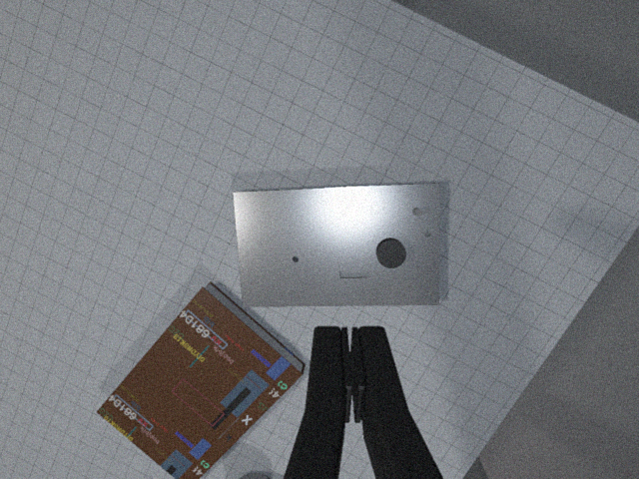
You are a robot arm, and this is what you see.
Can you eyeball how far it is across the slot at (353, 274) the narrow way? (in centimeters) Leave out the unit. 0.7
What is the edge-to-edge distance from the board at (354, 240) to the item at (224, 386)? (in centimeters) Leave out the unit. 1.1
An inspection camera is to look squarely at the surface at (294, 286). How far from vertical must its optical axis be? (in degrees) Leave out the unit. 0
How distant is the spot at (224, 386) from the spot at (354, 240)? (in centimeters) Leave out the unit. 21.0
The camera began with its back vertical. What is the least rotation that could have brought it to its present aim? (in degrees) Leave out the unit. 79
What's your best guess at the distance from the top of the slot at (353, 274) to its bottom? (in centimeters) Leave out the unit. 0.4
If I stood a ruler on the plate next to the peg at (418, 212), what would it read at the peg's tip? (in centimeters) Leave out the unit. 1.2
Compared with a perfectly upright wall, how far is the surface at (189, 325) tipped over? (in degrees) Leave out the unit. 90
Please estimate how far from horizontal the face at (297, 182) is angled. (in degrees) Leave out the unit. 0
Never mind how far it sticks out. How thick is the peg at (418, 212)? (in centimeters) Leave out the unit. 0.7
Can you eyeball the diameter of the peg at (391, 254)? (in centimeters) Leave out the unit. 2.7
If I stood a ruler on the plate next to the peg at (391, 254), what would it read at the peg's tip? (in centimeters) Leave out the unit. 1.3
